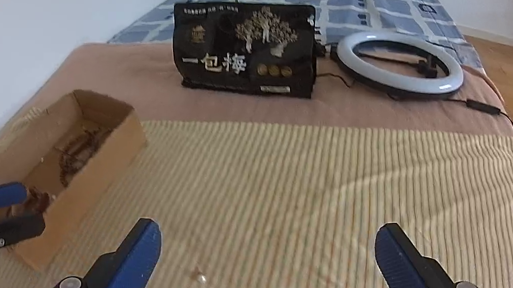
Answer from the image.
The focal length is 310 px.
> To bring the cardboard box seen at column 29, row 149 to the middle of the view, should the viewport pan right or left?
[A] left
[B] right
[A]
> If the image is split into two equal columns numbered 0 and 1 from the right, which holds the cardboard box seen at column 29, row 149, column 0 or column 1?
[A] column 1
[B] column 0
[A]
